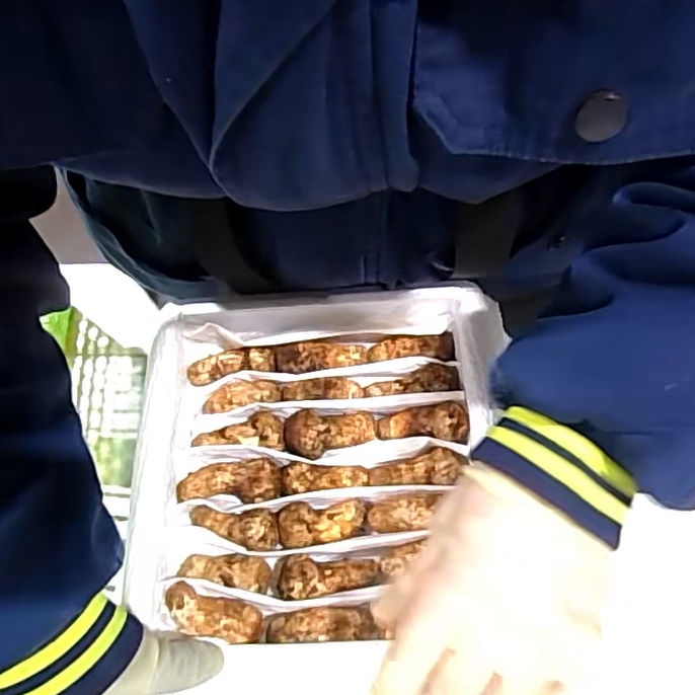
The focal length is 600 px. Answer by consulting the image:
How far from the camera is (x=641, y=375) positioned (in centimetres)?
23.8

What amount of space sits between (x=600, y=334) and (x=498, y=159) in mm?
96

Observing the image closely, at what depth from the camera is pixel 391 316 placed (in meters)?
0.414

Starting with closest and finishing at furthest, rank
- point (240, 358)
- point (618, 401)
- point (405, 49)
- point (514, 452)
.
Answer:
point (405, 49) → point (618, 401) → point (514, 452) → point (240, 358)

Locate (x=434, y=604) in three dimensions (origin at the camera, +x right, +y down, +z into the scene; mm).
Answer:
(37, 108, 254)

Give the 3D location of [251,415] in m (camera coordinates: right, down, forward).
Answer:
(-0.068, 0.048, 0.424)

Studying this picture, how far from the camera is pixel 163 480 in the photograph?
378 mm

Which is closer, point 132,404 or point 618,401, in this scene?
point 618,401

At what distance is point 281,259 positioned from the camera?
0.370 metres

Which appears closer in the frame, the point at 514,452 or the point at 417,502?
the point at 514,452

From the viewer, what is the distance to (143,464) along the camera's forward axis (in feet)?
1.224

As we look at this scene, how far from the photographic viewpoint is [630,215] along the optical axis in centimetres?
28.3

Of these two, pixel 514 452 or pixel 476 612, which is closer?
pixel 476 612

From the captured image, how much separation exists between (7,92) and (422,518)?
303 millimetres

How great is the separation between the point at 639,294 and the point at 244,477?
0.257 metres

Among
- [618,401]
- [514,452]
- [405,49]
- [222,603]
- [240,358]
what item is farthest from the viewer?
[240,358]

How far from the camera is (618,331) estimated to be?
24.9 centimetres

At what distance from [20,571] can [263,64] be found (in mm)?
205

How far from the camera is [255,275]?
0.381 metres

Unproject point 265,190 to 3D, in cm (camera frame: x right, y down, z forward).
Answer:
(-2.8, -5.5, 20.9)

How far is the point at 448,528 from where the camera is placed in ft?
0.882

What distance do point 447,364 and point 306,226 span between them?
0.149 m

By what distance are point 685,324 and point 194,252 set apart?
27.2 centimetres
